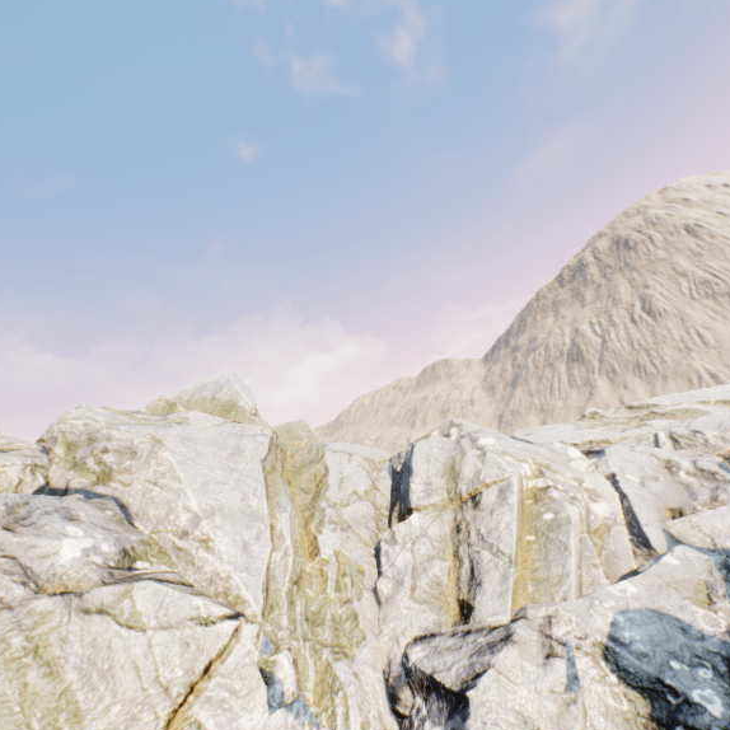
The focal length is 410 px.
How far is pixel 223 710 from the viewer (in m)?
8.33

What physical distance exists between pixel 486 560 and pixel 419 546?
2159 mm

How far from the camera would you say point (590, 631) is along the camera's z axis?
888cm

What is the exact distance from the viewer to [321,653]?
33.2 feet

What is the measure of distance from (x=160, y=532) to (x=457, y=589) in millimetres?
8040

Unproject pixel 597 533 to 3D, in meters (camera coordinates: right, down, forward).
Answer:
(7.14, 5.17, 12.39)

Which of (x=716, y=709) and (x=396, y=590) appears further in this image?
(x=396, y=590)

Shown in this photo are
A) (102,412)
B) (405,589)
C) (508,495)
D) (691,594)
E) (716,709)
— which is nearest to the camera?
(716,709)

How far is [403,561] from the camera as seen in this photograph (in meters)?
12.1

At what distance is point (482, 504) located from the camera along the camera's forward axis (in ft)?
41.2

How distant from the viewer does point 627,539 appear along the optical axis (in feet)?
39.1

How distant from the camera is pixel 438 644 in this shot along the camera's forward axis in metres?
9.87

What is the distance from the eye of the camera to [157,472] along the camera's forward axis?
12.2 meters

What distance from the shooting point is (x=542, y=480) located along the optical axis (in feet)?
44.2

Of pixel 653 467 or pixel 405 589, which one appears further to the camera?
pixel 653 467

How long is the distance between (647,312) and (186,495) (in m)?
76.8

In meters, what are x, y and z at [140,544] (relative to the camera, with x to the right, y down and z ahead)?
(-5.66, 4.56, 10.72)

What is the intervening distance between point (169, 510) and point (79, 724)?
177 inches

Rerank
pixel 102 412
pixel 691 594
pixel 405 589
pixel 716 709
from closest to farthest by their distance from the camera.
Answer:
pixel 716 709 < pixel 691 594 < pixel 405 589 < pixel 102 412

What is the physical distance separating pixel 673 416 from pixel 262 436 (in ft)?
81.8

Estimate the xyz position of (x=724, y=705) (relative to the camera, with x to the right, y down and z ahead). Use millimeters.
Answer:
(6487, 6129, 7296)

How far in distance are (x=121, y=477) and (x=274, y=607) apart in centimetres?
597

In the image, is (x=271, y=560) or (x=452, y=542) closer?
(x=271, y=560)
